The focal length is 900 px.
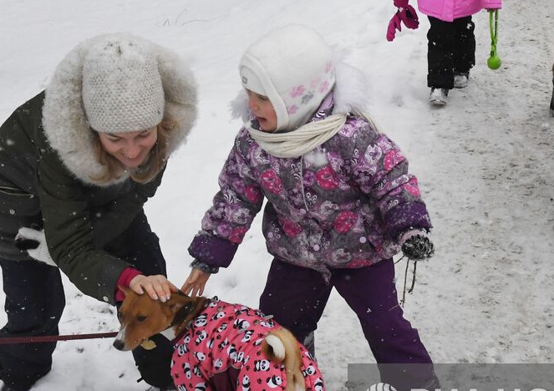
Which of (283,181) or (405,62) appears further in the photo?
(405,62)

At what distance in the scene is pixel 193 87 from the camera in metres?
2.81

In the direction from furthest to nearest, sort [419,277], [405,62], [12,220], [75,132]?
[405,62], [419,277], [12,220], [75,132]

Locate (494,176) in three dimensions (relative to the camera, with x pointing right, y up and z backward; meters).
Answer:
(1.16, 0.10, -4.70)

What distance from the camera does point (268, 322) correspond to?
262 cm

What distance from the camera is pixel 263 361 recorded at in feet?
8.10

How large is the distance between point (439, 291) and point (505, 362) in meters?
0.54

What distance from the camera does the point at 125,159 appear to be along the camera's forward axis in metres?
2.69

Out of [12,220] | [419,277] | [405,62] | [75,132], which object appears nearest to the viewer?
[75,132]

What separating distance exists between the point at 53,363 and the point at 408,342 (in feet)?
5.03

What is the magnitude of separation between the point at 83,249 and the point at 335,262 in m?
0.77

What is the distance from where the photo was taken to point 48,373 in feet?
11.8

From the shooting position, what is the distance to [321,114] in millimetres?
2669

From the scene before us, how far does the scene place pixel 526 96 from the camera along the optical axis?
565 cm

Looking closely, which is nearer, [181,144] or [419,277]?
[181,144]

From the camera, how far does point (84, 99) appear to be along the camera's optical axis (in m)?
2.59

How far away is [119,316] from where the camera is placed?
2.68m

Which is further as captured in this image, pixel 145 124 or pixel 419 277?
pixel 419 277

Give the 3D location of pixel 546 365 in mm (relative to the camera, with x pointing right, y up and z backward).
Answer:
(995, -629, -3297)

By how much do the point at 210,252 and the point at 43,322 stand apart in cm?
89

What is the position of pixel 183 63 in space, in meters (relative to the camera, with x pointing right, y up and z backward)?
(-0.29, 0.41, -2.77)

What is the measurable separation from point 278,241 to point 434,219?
1.66 metres

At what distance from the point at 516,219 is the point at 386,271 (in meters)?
1.63
